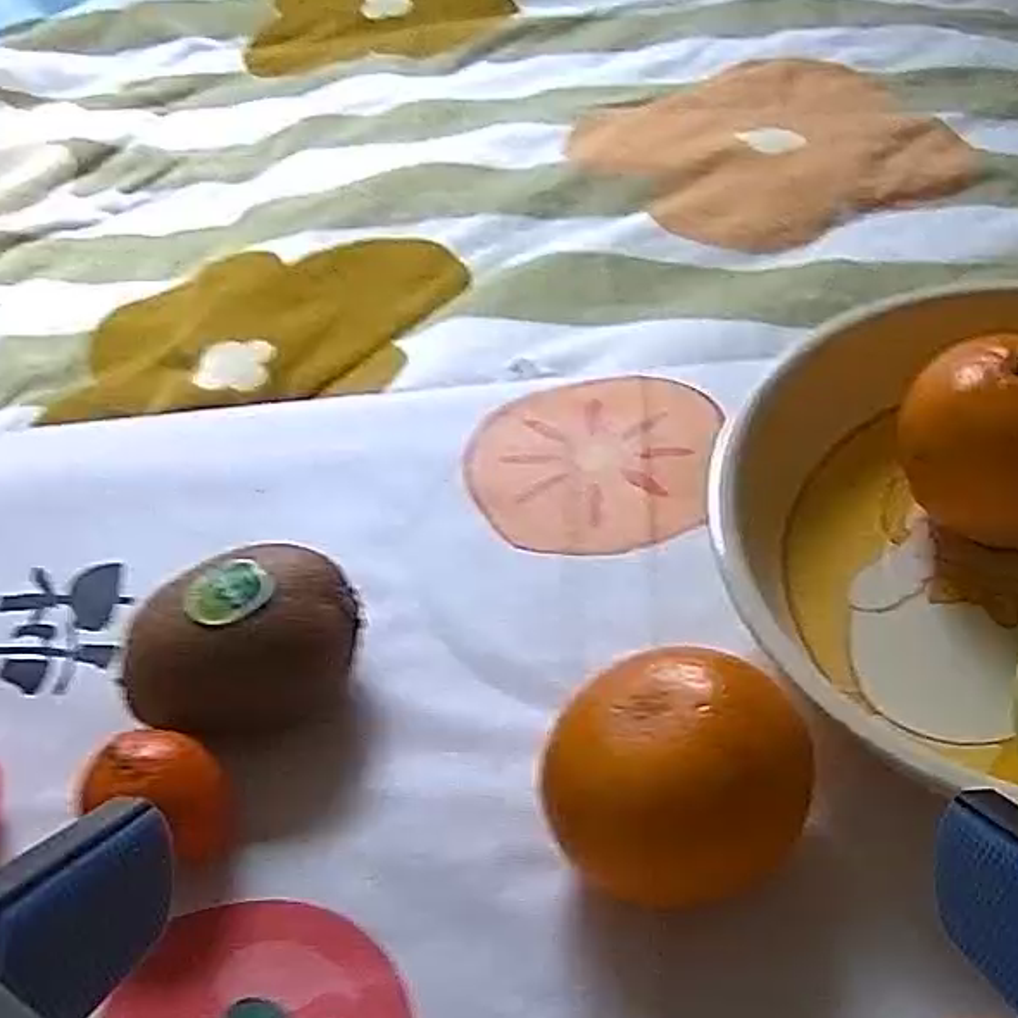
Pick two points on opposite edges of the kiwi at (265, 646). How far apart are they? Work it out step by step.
Physical size ~ 5.8 cm
Opposite edges: (132, 613), (350, 668)
Apparent size = sqrt((350 - 132)**2 + (668 - 613)**2) = 225 px
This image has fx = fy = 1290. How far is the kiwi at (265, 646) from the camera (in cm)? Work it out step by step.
Distance = focal length * physical size / apparent size = 1290 * 5.8 / 225 = 33.3 cm
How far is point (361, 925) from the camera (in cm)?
28.0
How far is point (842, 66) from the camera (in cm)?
96.9
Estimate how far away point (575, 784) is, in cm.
26.1
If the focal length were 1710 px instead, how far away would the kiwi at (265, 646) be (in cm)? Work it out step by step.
Distance = focal length * physical size / apparent size = 1710 * 5.8 / 225 = 44.1 cm
